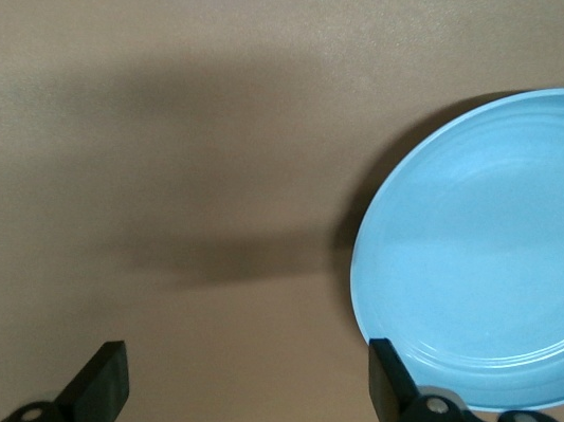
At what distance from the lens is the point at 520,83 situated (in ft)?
0.706

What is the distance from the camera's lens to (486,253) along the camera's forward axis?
0.804 ft

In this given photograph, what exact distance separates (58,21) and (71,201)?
0.326 ft

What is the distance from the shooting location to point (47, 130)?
8.90 inches

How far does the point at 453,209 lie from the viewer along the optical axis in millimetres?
236

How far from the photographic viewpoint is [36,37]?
209mm

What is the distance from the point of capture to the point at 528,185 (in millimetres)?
230

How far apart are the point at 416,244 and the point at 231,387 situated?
0.160 metres

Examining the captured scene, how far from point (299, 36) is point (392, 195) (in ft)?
0.318

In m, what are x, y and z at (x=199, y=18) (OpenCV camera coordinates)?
(-0.042, -0.099, 0.205)

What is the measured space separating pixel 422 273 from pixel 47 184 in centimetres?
23.0

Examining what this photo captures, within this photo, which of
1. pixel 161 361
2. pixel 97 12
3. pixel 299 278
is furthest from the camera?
pixel 161 361

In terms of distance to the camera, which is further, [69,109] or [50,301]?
[50,301]

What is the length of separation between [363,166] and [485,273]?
0.332 feet

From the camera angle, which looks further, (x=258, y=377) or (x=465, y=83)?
(x=258, y=377)

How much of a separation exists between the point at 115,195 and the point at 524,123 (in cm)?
23.0

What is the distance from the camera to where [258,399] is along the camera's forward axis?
0.291 metres

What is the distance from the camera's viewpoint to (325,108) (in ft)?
0.725

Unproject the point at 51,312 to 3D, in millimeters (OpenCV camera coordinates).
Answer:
(-152, 67, 268)

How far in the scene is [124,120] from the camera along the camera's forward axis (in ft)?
0.734

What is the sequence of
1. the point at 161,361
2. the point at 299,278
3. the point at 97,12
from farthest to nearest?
the point at 161,361 → the point at 299,278 → the point at 97,12

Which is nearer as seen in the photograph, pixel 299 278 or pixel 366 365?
pixel 299 278

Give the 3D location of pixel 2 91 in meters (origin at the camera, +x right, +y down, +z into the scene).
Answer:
(-0.153, -0.066, 0.219)
